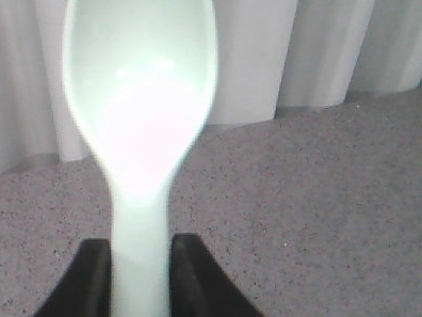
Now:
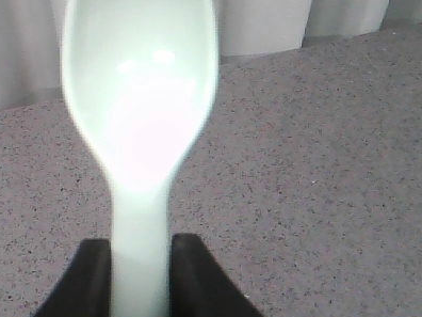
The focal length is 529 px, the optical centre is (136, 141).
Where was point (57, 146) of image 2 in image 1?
[50, 210]
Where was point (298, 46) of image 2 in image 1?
[271, 117]
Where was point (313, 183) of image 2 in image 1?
[285, 245]
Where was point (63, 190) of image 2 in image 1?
[56, 252]
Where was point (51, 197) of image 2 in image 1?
[45, 259]
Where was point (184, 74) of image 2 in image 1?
moved
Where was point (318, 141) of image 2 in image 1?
[289, 206]
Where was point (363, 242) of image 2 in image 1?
[330, 301]
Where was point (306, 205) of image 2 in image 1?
[278, 266]
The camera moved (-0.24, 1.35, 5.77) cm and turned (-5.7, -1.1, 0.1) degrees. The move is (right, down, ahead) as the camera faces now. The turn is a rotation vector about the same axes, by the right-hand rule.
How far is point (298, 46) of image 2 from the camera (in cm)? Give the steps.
In image 1: (271, 117)
Lens distortion: small
Without the rotation = (271, 117) rotated by (5.7, 1.1, -0.1) degrees = (283, 63)
Shift in y = 63 − 46 = 17 px
Pixels from centre = 63 − 141 = -78 px
Depth = (focal length × move down − pixels from centre × move ahead) ÷ shift = (529 × 1.35 − (-78) × 5.77) ÷ 17 = (714.15 − (-450.06)) ÷ 17 = 1164.21 ÷ 17 = 68.5 cm
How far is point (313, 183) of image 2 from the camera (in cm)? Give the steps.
In image 1: (285, 245)
Lens distortion: small
Without the rotation = (285, 245) rotated by (5.7, 1.1, -0.1) degrees = (294, 191)
Shift in x = 294 − 313 = -19 px
Pixels from centre = 294 − 136 = 158 px
Depth = (focal length × move right − pixels from centre × move ahead) ÷ shift = (529 × (-0.24) − 158 × 5.77) ÷ (-19) = (-126.96 − 911.66) ÷ (-19) = -1038.62 ÷ (-19) = 54.7 cm
